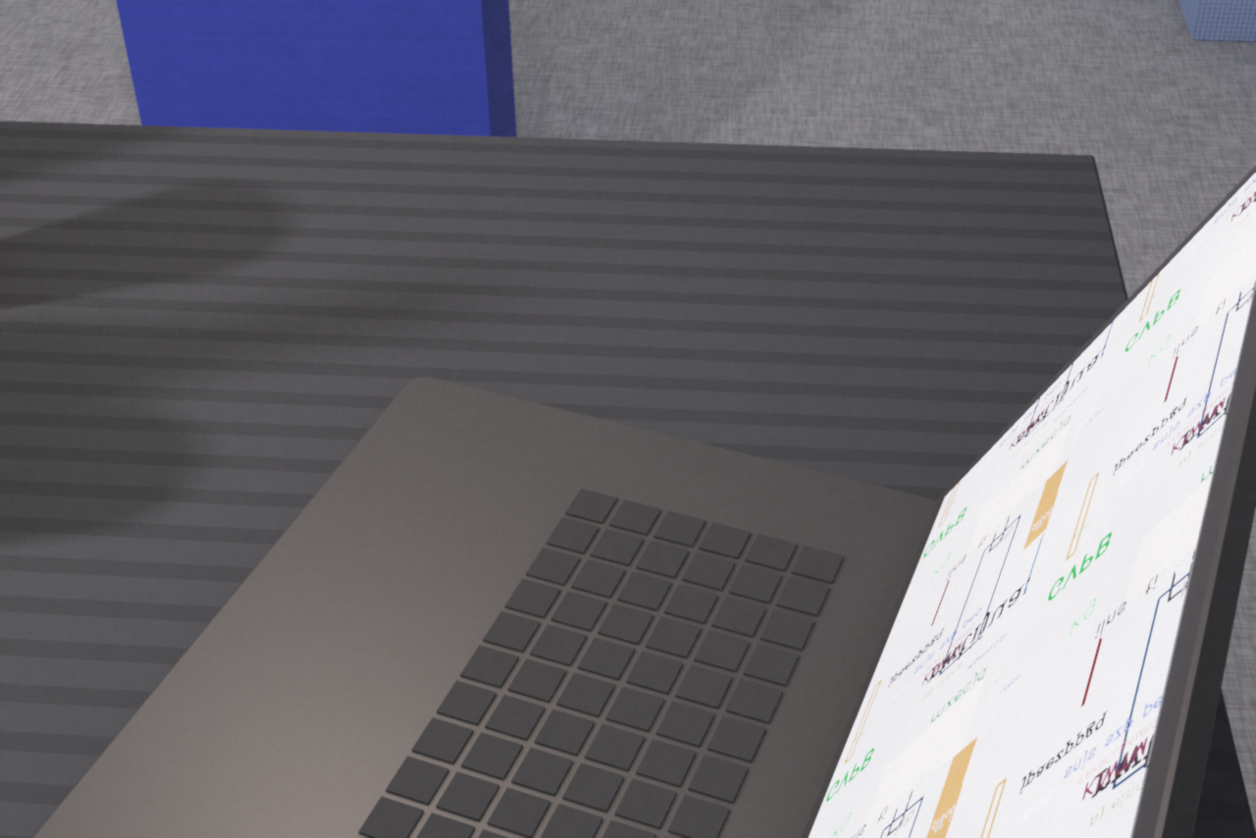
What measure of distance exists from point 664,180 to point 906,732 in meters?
0.46

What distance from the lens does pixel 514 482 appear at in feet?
2.38

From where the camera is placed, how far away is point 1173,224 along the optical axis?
252.9 centimetres

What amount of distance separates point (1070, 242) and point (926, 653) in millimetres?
368

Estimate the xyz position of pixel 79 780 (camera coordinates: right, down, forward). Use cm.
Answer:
(-18.8, 12.4, 60.7)

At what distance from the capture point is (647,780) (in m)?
0.60

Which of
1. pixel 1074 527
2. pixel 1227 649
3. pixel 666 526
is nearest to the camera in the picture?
pixel 1227 649

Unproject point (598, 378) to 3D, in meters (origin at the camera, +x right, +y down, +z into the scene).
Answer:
(-0.014, -0.018, 0.802)

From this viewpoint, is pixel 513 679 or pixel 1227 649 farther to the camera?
pixel 513 679

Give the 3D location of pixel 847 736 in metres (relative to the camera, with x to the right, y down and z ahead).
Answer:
(0.076, 0.109, 0.611)

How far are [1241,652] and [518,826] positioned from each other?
1.46 m

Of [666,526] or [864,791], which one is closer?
[864,791]

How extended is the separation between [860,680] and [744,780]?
63mm

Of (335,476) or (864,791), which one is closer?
(864,791)

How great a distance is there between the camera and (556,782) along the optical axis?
0.60m

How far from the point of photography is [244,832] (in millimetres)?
588

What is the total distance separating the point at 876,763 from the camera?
55.3 centimetres

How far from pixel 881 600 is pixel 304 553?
0.736ft

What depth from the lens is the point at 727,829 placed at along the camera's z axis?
586mm

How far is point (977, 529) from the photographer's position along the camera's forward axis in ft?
2.04

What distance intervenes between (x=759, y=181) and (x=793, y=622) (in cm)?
34.1

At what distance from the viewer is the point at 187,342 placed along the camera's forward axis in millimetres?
827

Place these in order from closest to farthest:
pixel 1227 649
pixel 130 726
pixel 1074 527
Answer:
pixel 1227 649
pixel 1074 527
pixel 130 726
